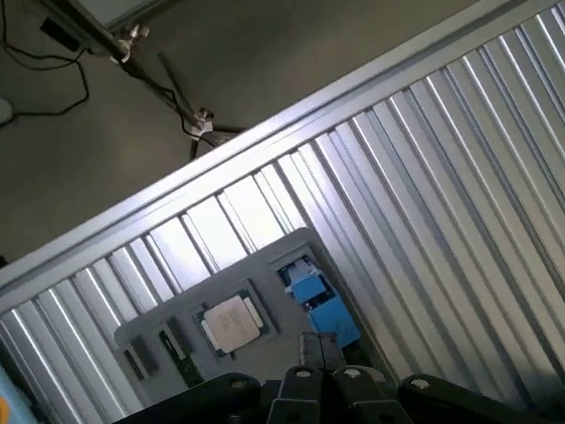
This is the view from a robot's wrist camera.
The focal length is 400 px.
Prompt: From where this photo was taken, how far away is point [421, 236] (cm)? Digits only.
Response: 36.5

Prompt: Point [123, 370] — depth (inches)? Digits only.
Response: 14.3

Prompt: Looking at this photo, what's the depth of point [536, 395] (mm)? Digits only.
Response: 361

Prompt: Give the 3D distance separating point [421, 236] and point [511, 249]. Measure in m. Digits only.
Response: 0.086

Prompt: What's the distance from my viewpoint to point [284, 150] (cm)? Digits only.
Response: 36.6

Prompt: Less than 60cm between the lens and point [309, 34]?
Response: no

